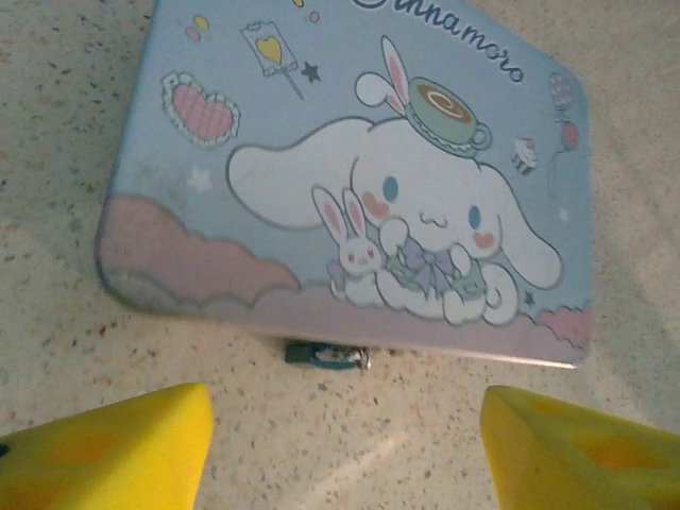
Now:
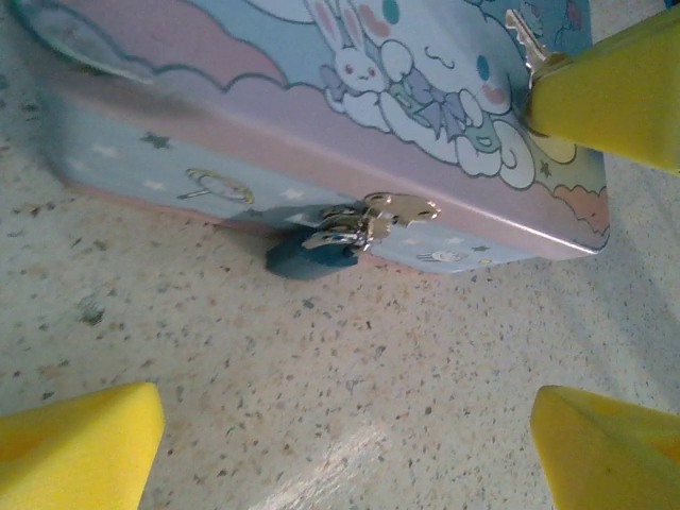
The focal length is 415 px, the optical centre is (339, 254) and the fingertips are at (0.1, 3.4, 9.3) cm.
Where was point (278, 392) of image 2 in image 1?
[295, 466]
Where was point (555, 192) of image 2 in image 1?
[537, 319]
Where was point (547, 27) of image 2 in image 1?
[542, 157]
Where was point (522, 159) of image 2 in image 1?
[506, 296]
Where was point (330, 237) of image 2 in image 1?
[339, 357]
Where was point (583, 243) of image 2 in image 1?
[563, 361]
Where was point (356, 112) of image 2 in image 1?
[356, 295]
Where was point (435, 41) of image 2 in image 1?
[430, 206]
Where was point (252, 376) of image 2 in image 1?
[273, 454]
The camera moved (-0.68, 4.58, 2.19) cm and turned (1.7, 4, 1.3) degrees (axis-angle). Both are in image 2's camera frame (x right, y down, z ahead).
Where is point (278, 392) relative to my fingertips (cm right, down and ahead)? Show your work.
Match in image 1: (295, 466)
Lens distortion: small
Corrected for the turn = (295, 466) rotated by (-1.7, -4, -1.3) degrees = (270, 485)
Parallax in y = 485 - 392 = 93 px
Pixels from centre = 485 - 254 = 231 px
Depth = (focal length * move down - pixels from centre * move ahead) / parallax = (415 * 4.58 - 231 * 2.19) / 93 = (1900.7 - 505.89) / 93 = 1394.81 / 93 = 15.0 cm
Right of the camera = (x - centre x) * depth / focal length = (278 - 339) * 15.0 / 415 = -2.2 cm
Down from the camera = (y - centre y) * depth / focal length = (392 - 254) * 15.0 / 415 = 5.0 cm
Offset = (right, down, depth) - fingertips = (-2.2, 5.0, 15.0) - (0.1, 3.4, 9.3) = (-2.3, 1.6, 5.7) cm
Between the fingers? no
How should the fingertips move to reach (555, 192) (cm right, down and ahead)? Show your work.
Match in image 1: (537, 319)
Lens distortion: small
Corrected for the turn = (537, 319) rotated by (-1.7, -4, -1.3) degrees = (505, 325)
Parallax in y = 325 - 192 = 133 px
Pixels from centre = 325 - 254 = 71 px
Depth = (focal length * move down - pixels from centre * move ahead) / parallax = (415 * 4.58 - 71 * 2.19) / 133 = (1900.7 - 155.49) / 133 = 1745.21 / 133 = 13.1 cm
Right of the camera = (x - centre x) * depth / focal length = (555 - 339) * 13.1 / 415 = 6.8 cm
Down from the camera = (y - centre y) * depth / focal length = (192 - 254) * 13.1 / 415 = -2.0 cm
Offset = (right, down, depth) - fingertips = (6.8, -2.0, 13.1) - (0.1, 3.4, 9.3) = (6.7, -5.4, 3.8) cm
Between the fingers? no
